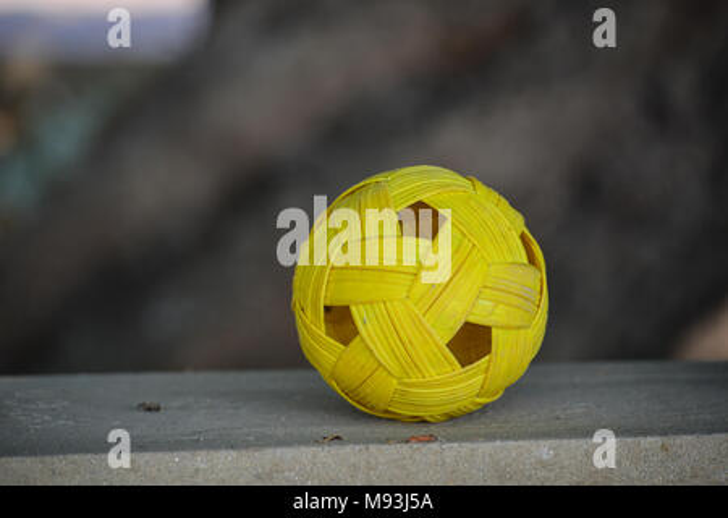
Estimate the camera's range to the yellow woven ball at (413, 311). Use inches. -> about 28.2in
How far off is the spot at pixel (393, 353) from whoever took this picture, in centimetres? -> about 72.3cm
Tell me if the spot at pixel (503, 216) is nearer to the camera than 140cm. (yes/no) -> yes
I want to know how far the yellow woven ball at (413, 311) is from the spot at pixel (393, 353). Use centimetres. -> about 2.5cm
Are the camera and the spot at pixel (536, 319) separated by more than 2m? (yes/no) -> no
